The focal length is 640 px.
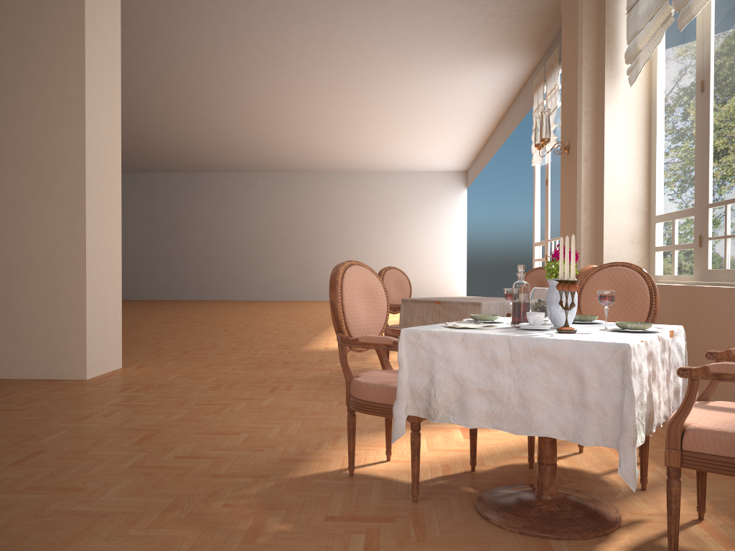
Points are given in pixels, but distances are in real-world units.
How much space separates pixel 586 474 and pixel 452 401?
102cm

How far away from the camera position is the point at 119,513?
2304mm

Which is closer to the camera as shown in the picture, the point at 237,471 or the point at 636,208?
the point at 237,471

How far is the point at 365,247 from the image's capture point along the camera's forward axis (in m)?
19.7

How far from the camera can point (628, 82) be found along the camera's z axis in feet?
16.3

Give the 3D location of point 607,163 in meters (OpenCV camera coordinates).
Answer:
(1.88, -0.94, 4.97)

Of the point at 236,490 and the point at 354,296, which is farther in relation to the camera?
the point at 354,296

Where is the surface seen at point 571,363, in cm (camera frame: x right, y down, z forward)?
(60, 24, 188)

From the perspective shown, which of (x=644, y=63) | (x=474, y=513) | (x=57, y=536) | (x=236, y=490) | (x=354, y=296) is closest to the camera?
(x=57, y=536)

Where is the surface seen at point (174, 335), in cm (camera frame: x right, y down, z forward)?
(-267, 72, 881)

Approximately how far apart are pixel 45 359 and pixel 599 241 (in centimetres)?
457

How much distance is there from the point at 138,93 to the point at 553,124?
726 centimetres

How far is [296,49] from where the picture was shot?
893 cm

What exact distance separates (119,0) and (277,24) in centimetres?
263

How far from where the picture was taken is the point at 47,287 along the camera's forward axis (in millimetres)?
5166

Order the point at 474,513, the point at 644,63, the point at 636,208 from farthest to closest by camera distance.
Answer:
the point at 636,208, the point at 644,63, the point at 474,513

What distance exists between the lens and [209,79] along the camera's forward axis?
10.3 m

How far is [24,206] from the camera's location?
5.17 meters

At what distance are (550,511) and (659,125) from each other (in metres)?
3.62

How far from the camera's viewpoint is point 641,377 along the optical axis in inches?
73.8

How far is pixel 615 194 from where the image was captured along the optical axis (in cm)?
497

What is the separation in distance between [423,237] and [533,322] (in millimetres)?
17506

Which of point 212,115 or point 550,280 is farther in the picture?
point 212,115
